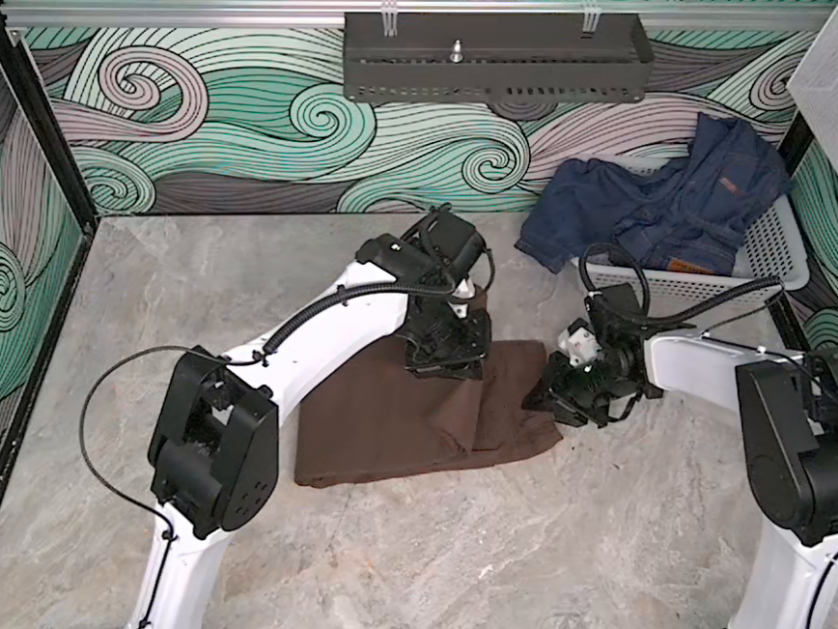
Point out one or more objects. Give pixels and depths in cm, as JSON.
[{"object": "navy blue trousers", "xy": [730, 169], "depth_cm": 114.2}]
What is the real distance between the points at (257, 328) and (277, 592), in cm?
40.1
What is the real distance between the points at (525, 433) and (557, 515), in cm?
11.0
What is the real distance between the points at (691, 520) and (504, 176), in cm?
62.9
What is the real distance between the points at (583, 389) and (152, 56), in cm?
78.1
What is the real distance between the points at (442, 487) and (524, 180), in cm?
58.1
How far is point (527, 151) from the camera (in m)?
1.205
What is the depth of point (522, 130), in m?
1.177
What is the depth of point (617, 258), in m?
1.172
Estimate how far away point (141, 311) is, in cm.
111.5
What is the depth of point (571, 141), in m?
1.196
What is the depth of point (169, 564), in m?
0.585
